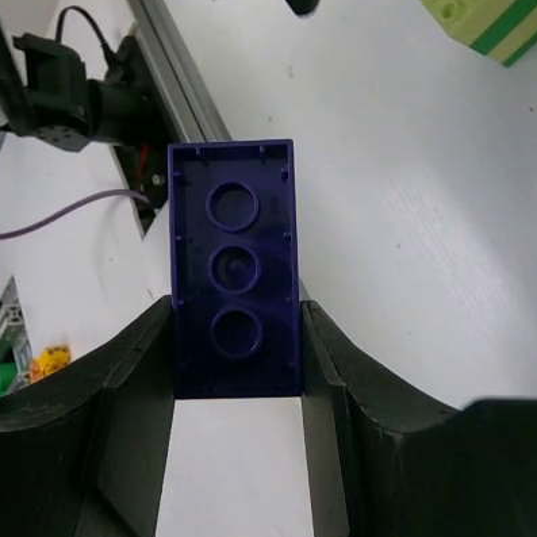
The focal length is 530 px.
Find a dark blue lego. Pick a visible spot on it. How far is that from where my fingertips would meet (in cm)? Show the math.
Where the fingertips would meet: pixel (239, 308), depth ≈ 14.9 cm
Dark blue lego: pixel (236, 280), depth ≈ 13.3 cm
Forward = object depth - fingertip depth = 13.3 - 14.9 = -1.6 cm
Right of the fingertips ≈ 0.0 cm
Down from the fingertips ≈ -0.9 cm
Straight-line distance = √(forward² + right² + down²) = √((-1.6)² + 0.0² + (-0.9)²) = 1.8 cm
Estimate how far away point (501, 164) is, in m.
0.294
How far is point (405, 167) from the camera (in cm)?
34.0
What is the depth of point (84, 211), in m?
0.684
